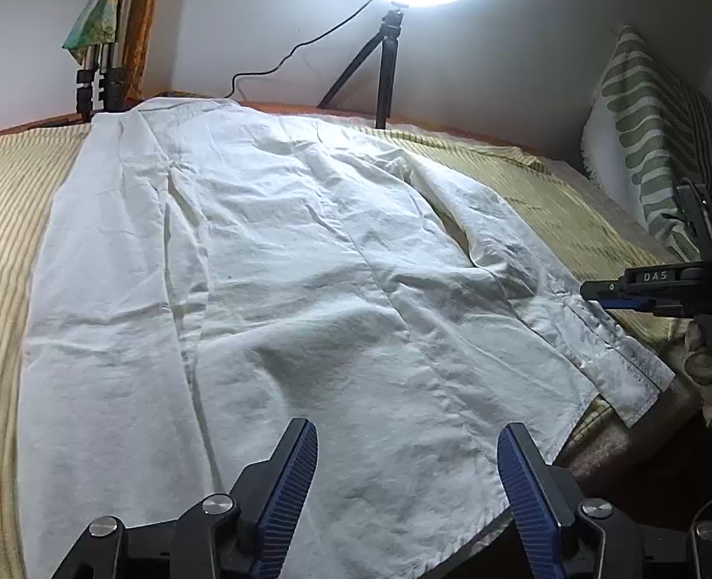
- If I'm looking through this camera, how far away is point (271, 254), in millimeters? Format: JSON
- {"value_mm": 286}
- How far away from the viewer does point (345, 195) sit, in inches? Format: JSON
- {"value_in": 14.0}
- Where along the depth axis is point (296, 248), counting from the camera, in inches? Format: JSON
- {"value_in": 11.7}
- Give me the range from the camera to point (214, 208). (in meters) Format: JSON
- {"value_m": 0.312}
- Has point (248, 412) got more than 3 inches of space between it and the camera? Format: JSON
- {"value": true}
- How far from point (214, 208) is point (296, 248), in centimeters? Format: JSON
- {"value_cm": 8.1}
